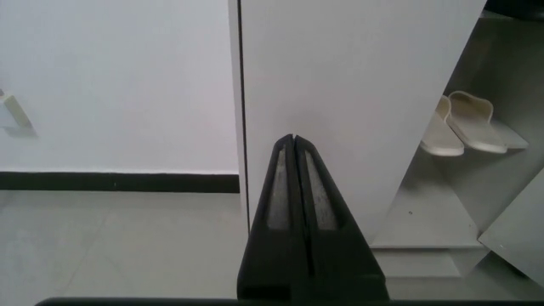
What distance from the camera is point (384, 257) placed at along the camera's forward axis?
622 mm

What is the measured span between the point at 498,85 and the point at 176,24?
595mm

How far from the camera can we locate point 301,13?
0.252 meters

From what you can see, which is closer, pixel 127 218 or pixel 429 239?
pixel 429 239

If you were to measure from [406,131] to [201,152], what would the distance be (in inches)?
19.02

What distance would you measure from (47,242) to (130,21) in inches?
21.43

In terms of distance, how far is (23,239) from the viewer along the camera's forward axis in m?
0.660

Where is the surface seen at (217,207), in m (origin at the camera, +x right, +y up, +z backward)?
(-0.141, -0.133, -0.734)

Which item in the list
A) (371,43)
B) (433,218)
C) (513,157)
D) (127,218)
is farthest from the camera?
(127,218)

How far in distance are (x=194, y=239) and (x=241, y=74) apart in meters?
0.497

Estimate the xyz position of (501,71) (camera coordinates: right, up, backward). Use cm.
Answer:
(41.7, 15.4, -50.1)

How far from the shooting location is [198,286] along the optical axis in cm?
58.8

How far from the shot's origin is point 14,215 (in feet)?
2.316

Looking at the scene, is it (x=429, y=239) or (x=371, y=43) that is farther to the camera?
(x=429, y=239)

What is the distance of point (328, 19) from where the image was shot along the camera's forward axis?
0.257 meters

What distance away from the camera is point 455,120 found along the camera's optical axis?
46.8 cm

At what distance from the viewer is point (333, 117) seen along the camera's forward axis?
32.7cm
